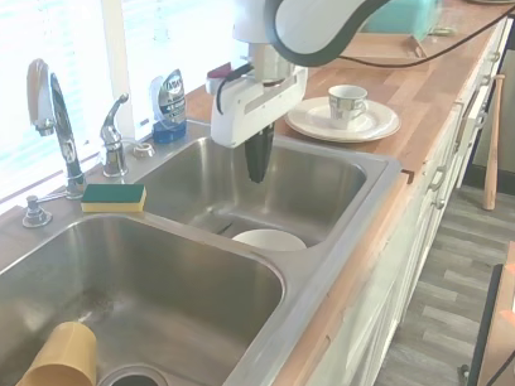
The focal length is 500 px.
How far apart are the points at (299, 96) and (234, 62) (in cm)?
14.4
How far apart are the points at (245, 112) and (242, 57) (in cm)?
7.1
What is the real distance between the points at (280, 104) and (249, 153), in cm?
8.5
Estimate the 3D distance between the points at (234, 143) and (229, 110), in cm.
4.6
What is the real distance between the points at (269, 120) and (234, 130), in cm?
8.9
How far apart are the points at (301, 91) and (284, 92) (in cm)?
5.1
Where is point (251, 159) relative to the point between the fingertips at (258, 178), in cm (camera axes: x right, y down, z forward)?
-1.3, -2.6, -2.9
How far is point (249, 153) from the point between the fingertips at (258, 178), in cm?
5.2
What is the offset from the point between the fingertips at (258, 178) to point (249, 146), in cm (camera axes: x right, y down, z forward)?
-1.8, -4.3, -4.3
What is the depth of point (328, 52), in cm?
51.7
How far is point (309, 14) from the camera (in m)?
0.494
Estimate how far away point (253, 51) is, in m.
0.631
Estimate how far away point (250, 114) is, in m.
0.663
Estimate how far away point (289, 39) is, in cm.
51.7
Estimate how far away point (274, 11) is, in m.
0.516
